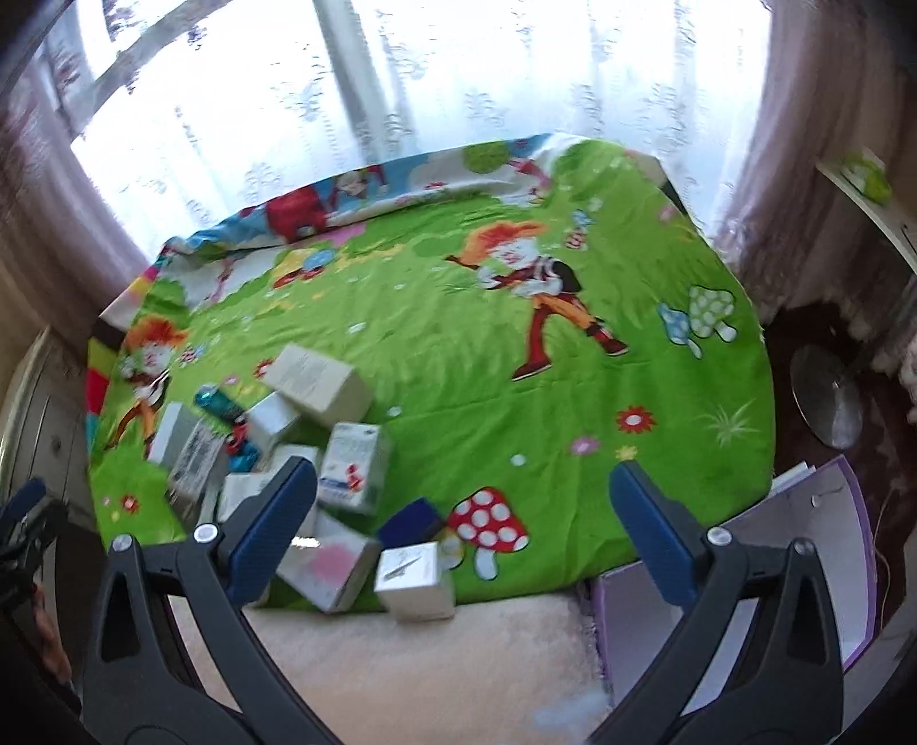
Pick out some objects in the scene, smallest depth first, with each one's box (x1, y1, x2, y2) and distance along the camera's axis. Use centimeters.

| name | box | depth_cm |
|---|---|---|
| white box | [374, 542, 455, 622] | 18.6 |
| white box | [277, 509, 381, 613] | 21.0 |
| white box | [218, 473, 273, 523] | 21.5 |
| white box | [318, 422, 391, 514] | 25.4 |
| white box | [266, 444, 323, 475] | 27.1 |
| white box | [247, 393, 300, 459] | 27.3 |
| teal bottle | [194, 384, 246, 426] | 27.6 |
| white box | [263, 344, 373, 428] | 28.2 |
| white box | [148, 402, 201, 470] | 30.9 |

